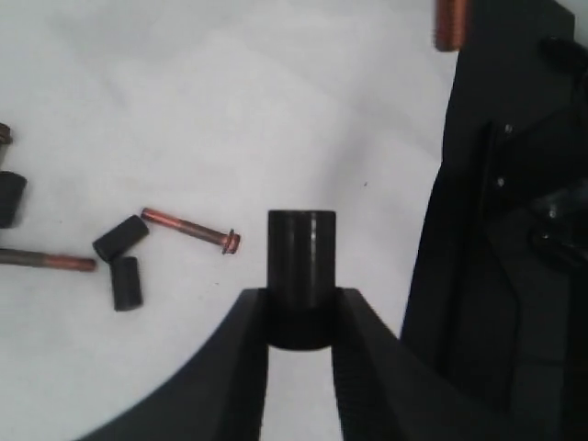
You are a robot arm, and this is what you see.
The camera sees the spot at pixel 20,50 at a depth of 13.1 inches.
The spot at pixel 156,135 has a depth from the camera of 13.7 inches.
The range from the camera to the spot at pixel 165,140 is 13.8 inches.
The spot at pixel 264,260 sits 13.7 inches from the camera.
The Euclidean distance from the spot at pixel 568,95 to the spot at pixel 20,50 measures 23.1 inches.
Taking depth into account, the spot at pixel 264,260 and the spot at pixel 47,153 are 6.7 inches apart.
